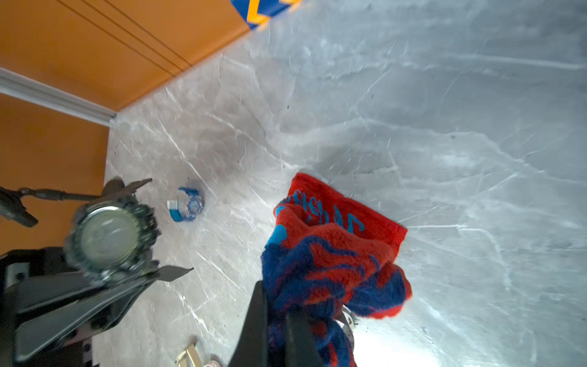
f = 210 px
Between pixel x=121, y=55 and the blue watch @ x=187, y=208, the object deeper in the scene is pixel x=121, y=55.
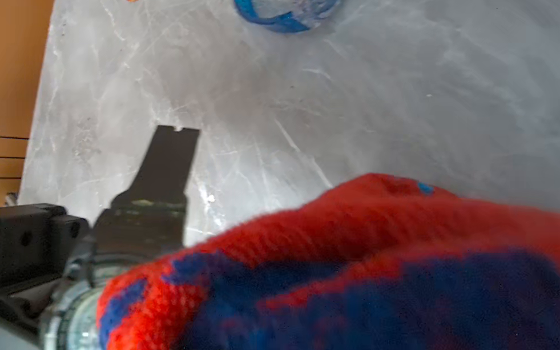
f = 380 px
Between pixel x=496, y=160 and the round silver-grey dial @ x=81, y=345, the object deeper in the scene is pixel x=496, y=160.
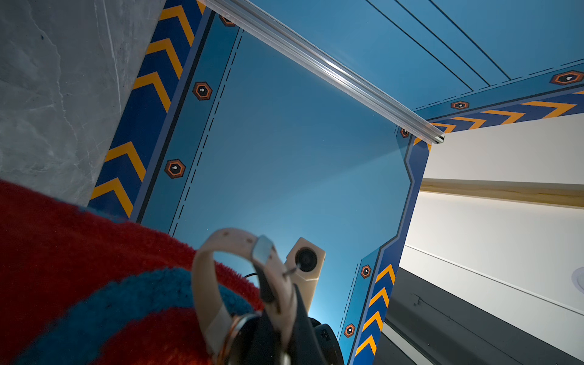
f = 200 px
Between pixel x=509, y=73 and pixel x=485, y=196, the object deeper in the scene is pixel x=485, y=196.
